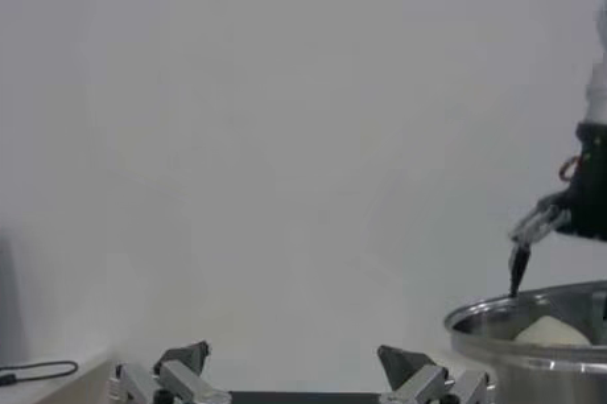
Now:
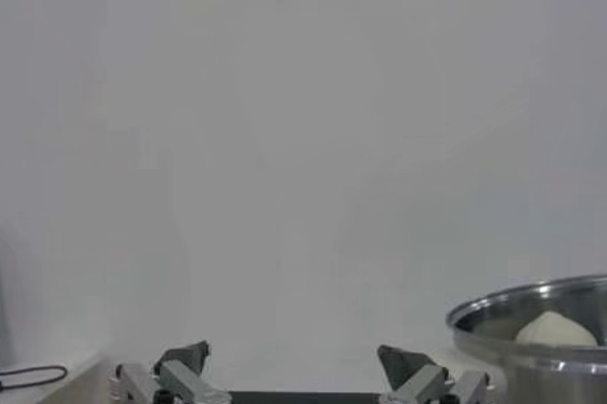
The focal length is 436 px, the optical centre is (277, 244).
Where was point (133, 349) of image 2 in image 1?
[143, 347]
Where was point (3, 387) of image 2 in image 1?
[16, 380]
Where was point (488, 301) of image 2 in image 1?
[487, 306]
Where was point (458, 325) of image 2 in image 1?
[456, 327]
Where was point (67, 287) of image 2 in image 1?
[80, 285]
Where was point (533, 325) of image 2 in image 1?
[531, 329]
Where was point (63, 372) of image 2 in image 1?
[74, 367]
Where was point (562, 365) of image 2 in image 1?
[553, 364]
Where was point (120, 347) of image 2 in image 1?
[130, 345]
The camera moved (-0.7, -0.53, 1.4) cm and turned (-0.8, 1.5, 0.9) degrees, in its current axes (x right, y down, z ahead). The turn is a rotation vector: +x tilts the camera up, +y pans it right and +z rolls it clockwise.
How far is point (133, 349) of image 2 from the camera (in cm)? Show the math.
Same point in image 1: (143, 347)
Lens distortion: small
With the camera's turn undone = (143, 347) rotated by (0.8, -1.5, -0.9) degrees = (132, 344)
Parallax in y = 344 - 349 = -5 px, too small to triangulate
Depth: about 71.1 cm
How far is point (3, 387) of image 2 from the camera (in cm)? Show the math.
Same point in image 1: (16, 380)
Lens distortion: small
With the camera's turn undone = (16, 380) rotated by (0.8, -1.5, -0.9) degrees = (4, 380)
Parallax in y = 380 - 387 = -7 px, too small to triangulate
Depth: about 54.3 cm
